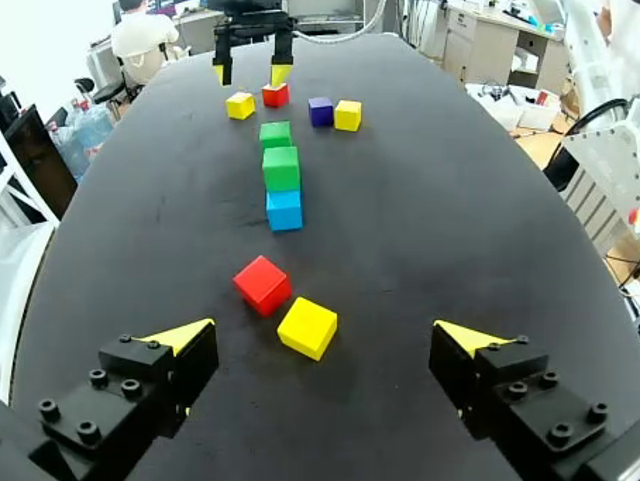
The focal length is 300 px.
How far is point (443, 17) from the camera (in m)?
1.787
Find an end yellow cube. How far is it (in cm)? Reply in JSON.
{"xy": [241, 105], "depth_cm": 40.8}
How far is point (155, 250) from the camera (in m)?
0.270
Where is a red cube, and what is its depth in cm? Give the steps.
Location: (262, 284)
Edges: (247, 265), (281, 303)
Size in the image = sqrt((281 - 247)^2 + (303 - 265)^2) = 51 px
Real size: about 3.9 cm
Depth = focal length * real size / size in the image = 300 * 3.9 / 51 = 22.9 cm
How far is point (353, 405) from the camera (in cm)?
17.7
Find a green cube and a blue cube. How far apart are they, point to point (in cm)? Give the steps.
Green cube: pixel (282, 160), depth: about 26.1 cm
Blue cube: pixel (282, 203), depth: about 26.5 cm
Difference across the image: about 3.9 cm
Depth difference = 26.5 - 26.1 = 0.4 cm
Distance = sqrt(difference across the image^2 + depth difference^2) = sqrt(3.9^2 + 0.4^2) = 3.9 cm
